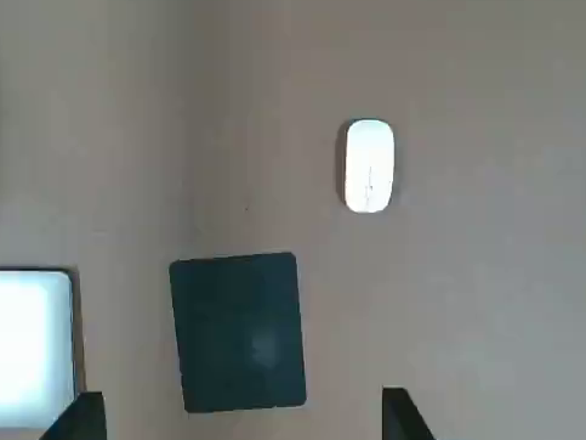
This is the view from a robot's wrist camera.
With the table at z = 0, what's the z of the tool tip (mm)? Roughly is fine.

roughly 448 millimetres

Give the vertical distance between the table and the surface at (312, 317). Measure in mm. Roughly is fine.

roughly 0 millimetres

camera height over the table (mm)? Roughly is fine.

roughly 596 millimetres

